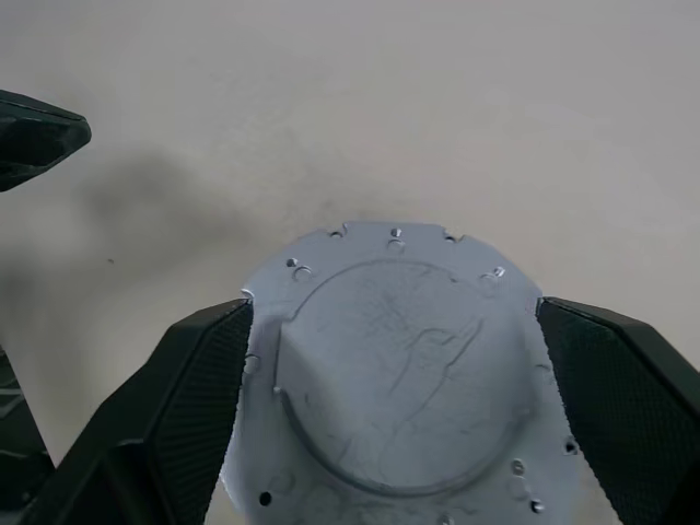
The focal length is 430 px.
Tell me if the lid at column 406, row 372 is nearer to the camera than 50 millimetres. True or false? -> false
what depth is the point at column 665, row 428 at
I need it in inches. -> 2.4
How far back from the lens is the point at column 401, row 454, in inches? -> 3.4
